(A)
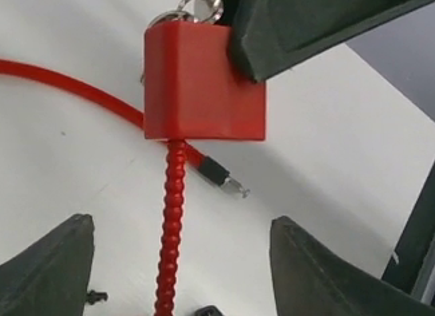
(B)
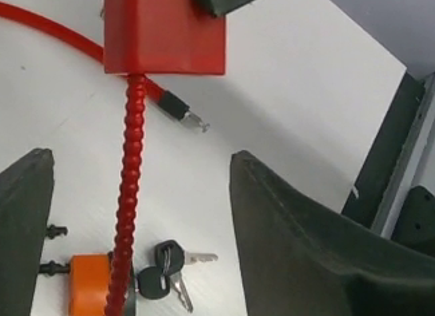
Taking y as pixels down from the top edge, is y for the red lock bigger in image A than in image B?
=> yes
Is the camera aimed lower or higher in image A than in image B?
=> higher
